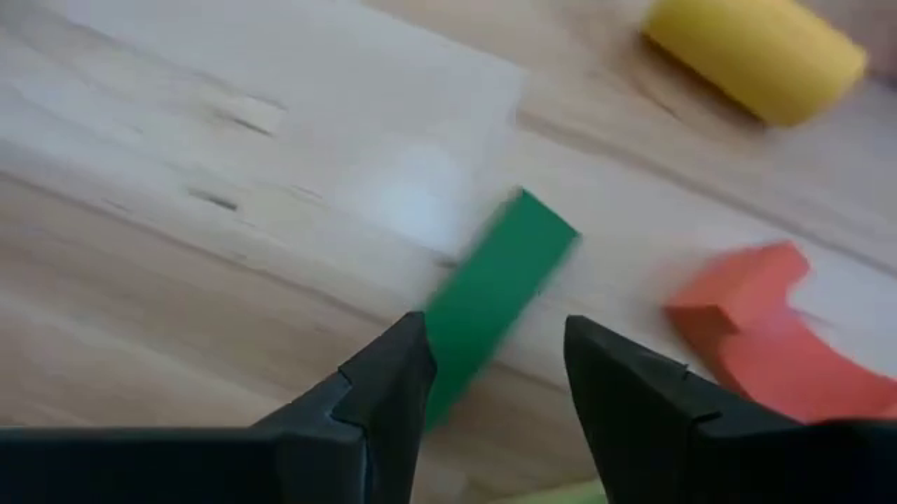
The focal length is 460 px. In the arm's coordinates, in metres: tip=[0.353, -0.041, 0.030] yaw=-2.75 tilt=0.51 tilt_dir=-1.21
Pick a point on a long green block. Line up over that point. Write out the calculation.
Long green block: at (478, 303)
Spot straight below the gripper: (492, 331)
Offset right in the picture ≈ -0.004 m
Offset up in the picture ≈ 0.008 m
Picture right, in the arm's axes = (cos(yaw), sin(yaw)) = (cos(-2.75), sin(-2.75)) = (-0.924, -0.382)
Picture up, in the arm's axes = (-sin(yaw), cos(yaw)) = (0.382, -0.924)
Move = offset right * picture right + offset up * picture up = -0.004 * (-0.924, -0.382) + 0.008 * (0.382, -0.924) = (0.007, -0.006) m
Target = tip + move = (0.353, -0.041) + (0.007, -0.006) = (0.360, -0.047) m
Length of the move = sqrt(0.007^2 + (-0.006)^2) = 0.009 m
Lined up already (within 0.02 m)? 0.009 < 0.02, so yes
